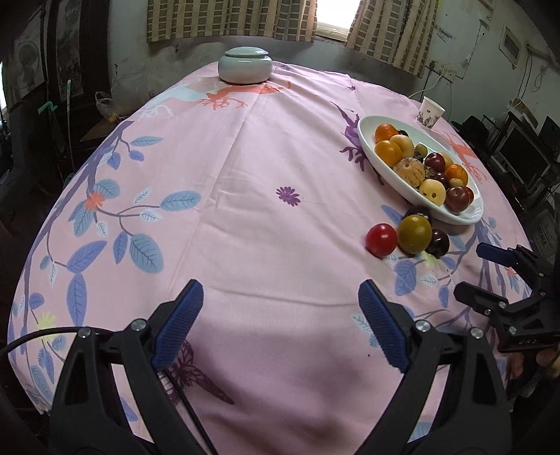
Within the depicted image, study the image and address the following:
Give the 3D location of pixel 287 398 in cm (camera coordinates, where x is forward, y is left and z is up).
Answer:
(10.6, -0.5, -11.5)

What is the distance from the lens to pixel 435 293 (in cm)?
16.8

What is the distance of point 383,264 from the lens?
0.184 meters

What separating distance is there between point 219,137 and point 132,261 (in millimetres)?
197

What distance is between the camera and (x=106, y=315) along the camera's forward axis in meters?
0.115

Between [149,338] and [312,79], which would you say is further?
[312,79]

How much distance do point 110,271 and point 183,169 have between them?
136mm

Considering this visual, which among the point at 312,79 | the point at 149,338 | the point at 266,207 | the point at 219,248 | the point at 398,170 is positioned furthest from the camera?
the point at 312,79

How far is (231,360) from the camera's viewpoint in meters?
0.119

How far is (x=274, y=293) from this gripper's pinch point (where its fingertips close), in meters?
0.032

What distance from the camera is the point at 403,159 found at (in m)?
0.244

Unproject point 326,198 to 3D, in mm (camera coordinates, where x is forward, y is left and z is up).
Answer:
(226, -49, 26)

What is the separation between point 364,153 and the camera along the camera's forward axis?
0.286m

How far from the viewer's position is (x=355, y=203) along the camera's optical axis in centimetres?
22.9

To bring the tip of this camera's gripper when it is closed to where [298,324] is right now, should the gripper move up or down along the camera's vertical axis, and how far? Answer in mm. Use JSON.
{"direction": "down", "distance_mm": 40}

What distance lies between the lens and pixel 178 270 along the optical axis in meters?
0.152

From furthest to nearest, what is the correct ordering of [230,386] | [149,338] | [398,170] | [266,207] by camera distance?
1. [398,170]
2. [266,207]
3. [230,386]
4. [149,338]

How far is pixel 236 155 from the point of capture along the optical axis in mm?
248

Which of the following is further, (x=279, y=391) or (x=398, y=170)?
(x=398, y=170)

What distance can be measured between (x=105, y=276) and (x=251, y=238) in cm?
13.7

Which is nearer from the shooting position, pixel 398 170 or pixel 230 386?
pixel 230 386

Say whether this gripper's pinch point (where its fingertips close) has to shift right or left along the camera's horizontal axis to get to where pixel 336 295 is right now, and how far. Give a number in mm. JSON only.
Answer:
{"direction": "right", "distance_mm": 46}

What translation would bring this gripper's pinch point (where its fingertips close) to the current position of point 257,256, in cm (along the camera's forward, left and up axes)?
(4.3, 1.8, 0.7)

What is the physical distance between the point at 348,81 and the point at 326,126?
40.1 cm

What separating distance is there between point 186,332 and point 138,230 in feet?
0.410

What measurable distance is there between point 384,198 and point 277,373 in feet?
0.737

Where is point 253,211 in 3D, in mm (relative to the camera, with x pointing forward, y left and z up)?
(200, 25, 10)
